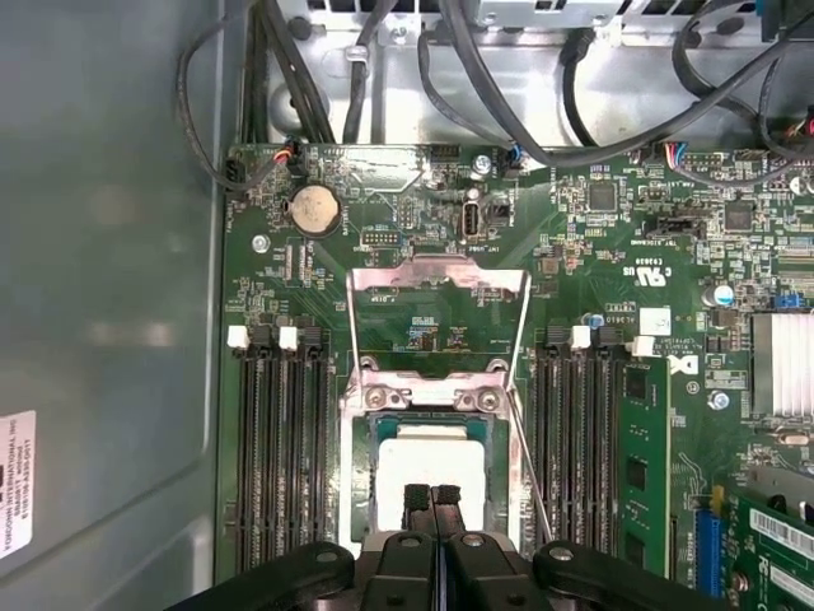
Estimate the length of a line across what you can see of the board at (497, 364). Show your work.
Actual size ~ 22.4 cm
Edges: (221, 361), (751, 368)
Size in the image = sqrt((751 - 221)**2 + (368 - 361)**2) = 530 px
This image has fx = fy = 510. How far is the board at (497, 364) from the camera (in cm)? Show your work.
Distance from the camera = focal length * actual size / size in the image = 510 * 22.4 / 530 = 21.6 cm
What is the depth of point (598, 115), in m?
0.230
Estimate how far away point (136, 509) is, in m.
0.156
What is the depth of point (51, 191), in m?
0.119
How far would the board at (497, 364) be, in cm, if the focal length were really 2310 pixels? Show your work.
Distance from the camera = focal length * actual size / size in the image = 2310 * 22.4 / 530 = 97.6 cm
